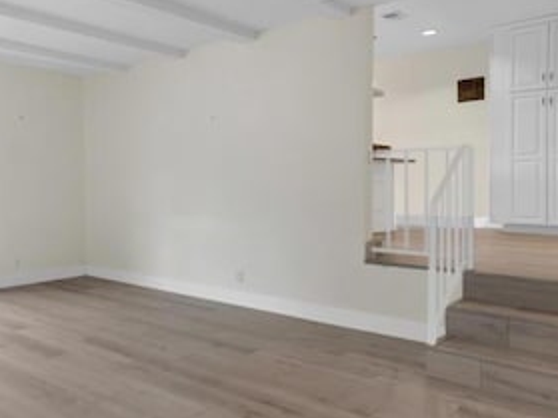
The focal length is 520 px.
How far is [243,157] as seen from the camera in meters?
5.24

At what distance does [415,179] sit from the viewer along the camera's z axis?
27.3 feet

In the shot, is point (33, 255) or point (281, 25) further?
point (33, 255)

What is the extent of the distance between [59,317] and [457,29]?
5515 mm

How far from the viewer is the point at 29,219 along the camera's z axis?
5755 millimetres

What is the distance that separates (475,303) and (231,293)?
2220 mm

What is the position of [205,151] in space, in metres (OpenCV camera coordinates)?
(-0.82, -0.62, 5.49)

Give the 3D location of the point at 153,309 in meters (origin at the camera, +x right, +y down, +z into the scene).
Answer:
(-1.24, 0.96, 4.89)

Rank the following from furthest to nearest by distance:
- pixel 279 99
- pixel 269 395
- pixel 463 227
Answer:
pixel 279 99 > pixel 463 227 > pixel 269 395

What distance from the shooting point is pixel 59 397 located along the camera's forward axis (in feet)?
9.07

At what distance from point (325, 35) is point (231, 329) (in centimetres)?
267

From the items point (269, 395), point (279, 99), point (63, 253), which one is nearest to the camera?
point (269, 395)

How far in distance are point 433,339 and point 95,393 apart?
7.16ft

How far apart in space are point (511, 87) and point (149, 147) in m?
4.22

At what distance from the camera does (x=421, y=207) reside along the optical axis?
838cm

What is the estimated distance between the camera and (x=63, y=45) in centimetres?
478

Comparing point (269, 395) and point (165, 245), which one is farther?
point (165, 245)

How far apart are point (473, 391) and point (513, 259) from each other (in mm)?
1698

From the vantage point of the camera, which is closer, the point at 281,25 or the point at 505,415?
the point at 505,415

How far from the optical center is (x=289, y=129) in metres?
4.97

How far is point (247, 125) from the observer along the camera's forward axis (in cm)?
520

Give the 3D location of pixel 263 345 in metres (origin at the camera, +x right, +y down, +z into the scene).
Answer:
(-0.17, 1.02, 4.03)

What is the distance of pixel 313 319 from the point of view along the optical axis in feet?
16.0
